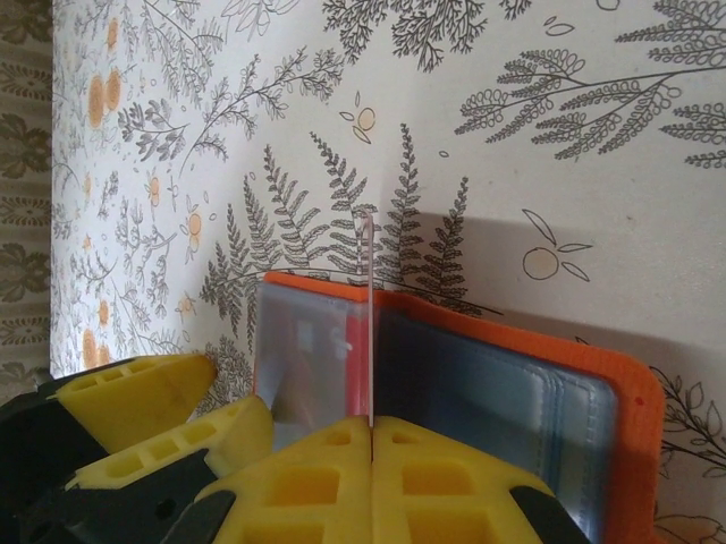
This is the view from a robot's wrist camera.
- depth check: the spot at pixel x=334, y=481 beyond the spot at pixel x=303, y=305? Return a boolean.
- false
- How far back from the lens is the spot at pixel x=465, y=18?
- 11.8 centimeters
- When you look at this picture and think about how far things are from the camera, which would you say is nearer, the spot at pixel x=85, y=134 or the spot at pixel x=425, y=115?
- the spot at pixel x=425, y=115
